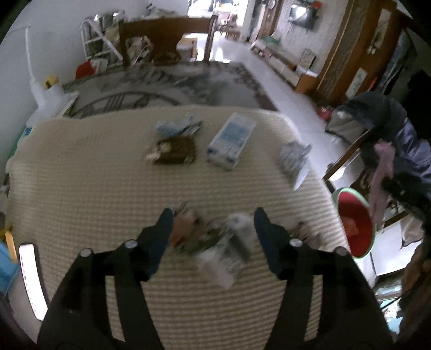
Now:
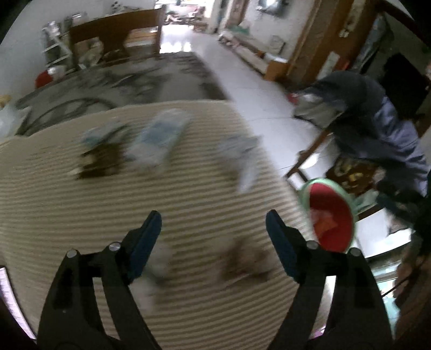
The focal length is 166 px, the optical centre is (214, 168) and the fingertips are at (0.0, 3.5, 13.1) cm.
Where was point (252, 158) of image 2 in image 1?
[306, 162]
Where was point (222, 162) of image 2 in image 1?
[282, 162]
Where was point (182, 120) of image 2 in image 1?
[250, 124]
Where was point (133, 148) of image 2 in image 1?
[214, 143]
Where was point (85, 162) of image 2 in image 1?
[162, 149]
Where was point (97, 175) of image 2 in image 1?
[173, 162]
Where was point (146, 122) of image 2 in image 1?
[217, 122]
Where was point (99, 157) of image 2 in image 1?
[177, 147]
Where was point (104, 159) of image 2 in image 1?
[181, 149]
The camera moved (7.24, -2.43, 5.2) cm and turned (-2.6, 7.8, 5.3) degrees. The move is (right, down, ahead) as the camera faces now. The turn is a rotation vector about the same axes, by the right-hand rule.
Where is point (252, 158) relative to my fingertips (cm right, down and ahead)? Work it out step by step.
Same point in image 1: (306, 162)
Lens distortion: too large to triangulate
Depth by eye ≈ 23.9 cm
Right of the camera = (x - centre x) * depth / focal length = (252 - 214) * 23.9 / 166 = 5.5 cm
Down from the camera = (y - centre y) * depth / focal length = (158 - 168) * 23.9 / 166 = -1.4 cm
Offset = (right, down, depth) - fingertips = (5.5, -1.4, 23.9) - (0.0, 3.5, 13.1) = (5.5, -4.9, 10.8) cm
Would closing now pinch that exact spot? no
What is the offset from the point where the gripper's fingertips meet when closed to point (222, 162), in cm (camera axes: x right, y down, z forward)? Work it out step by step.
Same point in image 1: (282, 162)
Lens distortion: too large to triangulate
Depth by eye ≈ 27.2 cm
Right of the camera = (x - centre x) * depth / focal length = (222 - 214) * 27.2 / 166 = 1.3 cm
Down from the camera = (y - centre y) * depth / focal length = (162 - 168) * 27.2 / 166 = -1.0 cm
Offset = (right, down, depth) - fingertips = (1.3, -1.0, 27.2) - (0.0, 3.5, 13.1) = (1.3, -4.5, 14.1) cm
Would closing now pinch that exact spot? no
